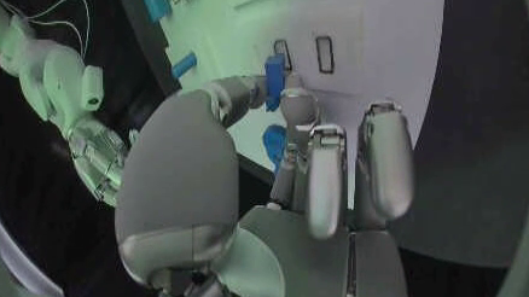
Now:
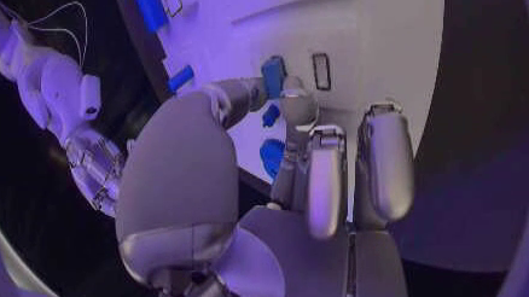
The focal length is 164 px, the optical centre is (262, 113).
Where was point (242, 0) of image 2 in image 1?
out of view
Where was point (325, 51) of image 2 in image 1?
[328, 34]
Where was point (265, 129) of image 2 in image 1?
[267, 114]
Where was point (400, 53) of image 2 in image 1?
[402, 38]
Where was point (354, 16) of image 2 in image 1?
[357, 0]
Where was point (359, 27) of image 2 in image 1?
[362, 11]
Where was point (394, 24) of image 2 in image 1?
[396, 9]
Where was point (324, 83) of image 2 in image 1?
[327, 67]
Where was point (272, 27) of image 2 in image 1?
[275, 11]
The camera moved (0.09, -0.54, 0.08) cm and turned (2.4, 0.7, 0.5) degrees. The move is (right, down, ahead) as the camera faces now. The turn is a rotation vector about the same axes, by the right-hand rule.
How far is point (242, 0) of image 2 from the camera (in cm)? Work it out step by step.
In image 1: out of view, so can't triangulate
Depth ≈ 11.9 cm
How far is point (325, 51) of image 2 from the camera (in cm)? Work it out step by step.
In image 1: (328, 34)
Lens distortion: too large to triangulate
Depth ≈ 10.3 cm
